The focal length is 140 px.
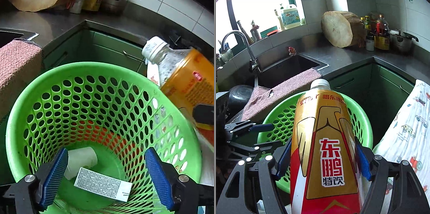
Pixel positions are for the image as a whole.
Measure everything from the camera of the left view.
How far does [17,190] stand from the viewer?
0.059 metres

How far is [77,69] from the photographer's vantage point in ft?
0.780

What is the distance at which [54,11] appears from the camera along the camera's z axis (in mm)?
557

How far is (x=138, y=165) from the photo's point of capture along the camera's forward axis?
1.008ft

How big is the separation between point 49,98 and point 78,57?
0.534m

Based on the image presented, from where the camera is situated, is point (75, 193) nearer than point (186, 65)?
No

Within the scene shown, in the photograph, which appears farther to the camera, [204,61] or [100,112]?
[100,112]

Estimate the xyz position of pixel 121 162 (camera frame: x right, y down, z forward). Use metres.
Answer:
(0.040, 0.150, 0.369)

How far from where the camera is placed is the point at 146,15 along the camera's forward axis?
2.990 feet

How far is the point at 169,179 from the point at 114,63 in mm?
671

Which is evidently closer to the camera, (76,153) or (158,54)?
(158,54)

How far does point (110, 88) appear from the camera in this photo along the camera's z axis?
0.290 metres

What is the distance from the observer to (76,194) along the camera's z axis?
300 mm

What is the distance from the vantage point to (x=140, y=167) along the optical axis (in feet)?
0.982

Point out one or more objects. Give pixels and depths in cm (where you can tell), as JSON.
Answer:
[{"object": "green perforated basket", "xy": [28, 92], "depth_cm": 16.4}, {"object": "white printed box", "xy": [103, 184]}, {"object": "bottle", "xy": [195, 80], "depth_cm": 11.3}, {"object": "white paper cup", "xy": [82, 160], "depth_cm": 33.2}]

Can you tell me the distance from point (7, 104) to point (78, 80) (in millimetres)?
138

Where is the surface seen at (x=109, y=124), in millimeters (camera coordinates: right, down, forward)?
(5, 41, 346)

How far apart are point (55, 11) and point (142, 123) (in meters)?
0.652
